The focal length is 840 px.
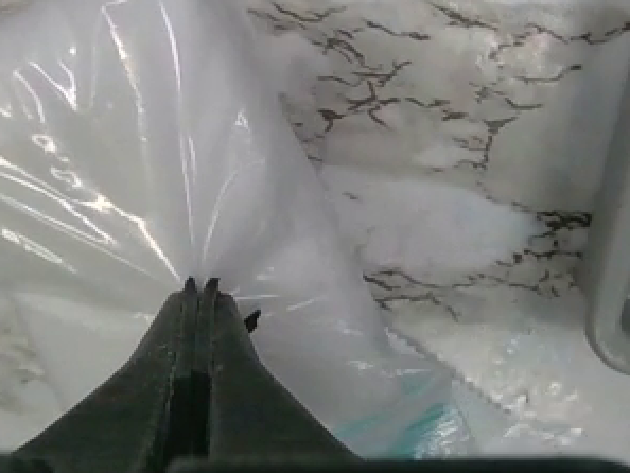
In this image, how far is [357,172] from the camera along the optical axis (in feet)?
0.716

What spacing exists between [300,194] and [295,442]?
0.095m

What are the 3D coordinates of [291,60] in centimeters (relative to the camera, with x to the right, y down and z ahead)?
(-0.6, -4.5, 21.2)

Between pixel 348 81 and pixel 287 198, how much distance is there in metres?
0.055

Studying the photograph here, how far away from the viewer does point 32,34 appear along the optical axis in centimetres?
15.9

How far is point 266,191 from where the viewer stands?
0.166 m

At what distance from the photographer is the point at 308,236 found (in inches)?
6.86

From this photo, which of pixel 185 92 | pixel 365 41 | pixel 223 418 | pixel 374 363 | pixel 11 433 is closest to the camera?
pixel 223 418

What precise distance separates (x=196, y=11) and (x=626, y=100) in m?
0.107

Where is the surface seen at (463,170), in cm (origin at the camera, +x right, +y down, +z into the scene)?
(3.8, -1.7, 21.7)

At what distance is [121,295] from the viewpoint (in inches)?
6.48

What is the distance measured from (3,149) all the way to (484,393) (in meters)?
0.141

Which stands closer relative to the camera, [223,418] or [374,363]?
[223,418]

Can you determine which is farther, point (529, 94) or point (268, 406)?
point (529, 94)

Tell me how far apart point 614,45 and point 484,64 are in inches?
1.24

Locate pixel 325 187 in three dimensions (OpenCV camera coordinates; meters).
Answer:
(0.002, -0.013, 0.219)

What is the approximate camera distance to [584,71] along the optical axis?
0.693 ft

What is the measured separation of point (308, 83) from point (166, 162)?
6.3 cm

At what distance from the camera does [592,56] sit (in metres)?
0.210

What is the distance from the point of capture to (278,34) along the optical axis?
8.28 inches

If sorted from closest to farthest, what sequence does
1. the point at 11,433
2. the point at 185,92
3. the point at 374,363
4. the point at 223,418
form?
the point at 223,418
the point at 185,92
the point at 374,363
the point at 11,433

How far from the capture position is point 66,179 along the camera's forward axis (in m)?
0.161

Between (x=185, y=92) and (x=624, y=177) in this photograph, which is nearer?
(x=185, y=92)
